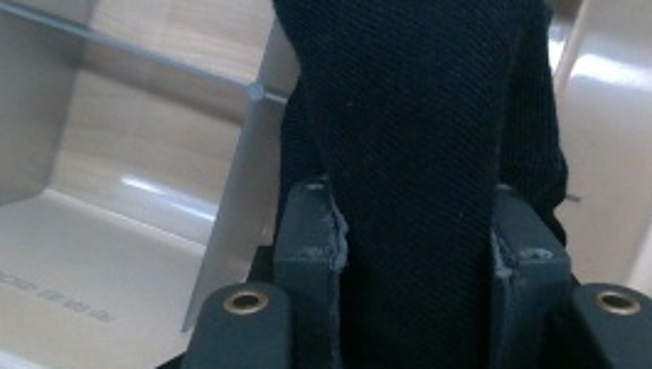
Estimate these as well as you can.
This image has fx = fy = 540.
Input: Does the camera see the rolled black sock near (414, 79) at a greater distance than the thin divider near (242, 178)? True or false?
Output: false
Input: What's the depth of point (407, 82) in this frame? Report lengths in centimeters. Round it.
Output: about 7 cm
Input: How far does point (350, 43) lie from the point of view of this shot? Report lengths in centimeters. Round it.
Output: about 7 cm
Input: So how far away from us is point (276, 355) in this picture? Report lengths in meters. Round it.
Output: about 0.06 m
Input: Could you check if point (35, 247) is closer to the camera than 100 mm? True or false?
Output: false
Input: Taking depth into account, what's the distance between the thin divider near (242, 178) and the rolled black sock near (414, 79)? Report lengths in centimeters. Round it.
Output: about 5 cm
